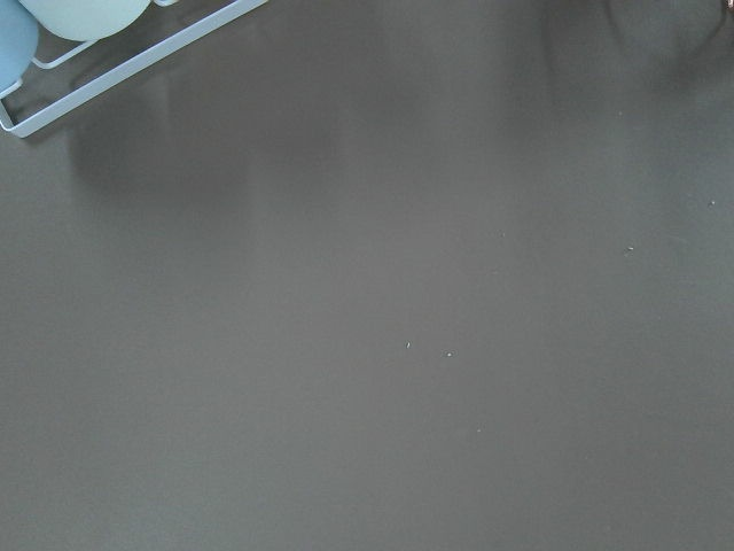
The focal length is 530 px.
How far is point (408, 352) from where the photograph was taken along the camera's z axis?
346mm

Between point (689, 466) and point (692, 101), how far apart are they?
23.8 cm

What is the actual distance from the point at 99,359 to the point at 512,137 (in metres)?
0.31

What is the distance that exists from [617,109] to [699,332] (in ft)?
0.51

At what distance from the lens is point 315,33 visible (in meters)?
0.36

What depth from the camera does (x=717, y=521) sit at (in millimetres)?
337

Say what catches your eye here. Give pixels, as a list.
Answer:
- white wire rack [125, 71]

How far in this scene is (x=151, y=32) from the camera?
36.0 centimetres

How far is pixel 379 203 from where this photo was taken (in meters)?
0.35

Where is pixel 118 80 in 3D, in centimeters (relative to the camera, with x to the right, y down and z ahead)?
(-16.8, -13.3, 35.9)

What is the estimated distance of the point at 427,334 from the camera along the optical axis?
1.138ft

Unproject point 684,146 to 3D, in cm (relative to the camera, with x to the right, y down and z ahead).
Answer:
(20.9, -8.7, 35.1)

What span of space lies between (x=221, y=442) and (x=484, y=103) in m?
0.28

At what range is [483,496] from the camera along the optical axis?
1.117 feet

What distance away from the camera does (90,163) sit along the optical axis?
0.36m
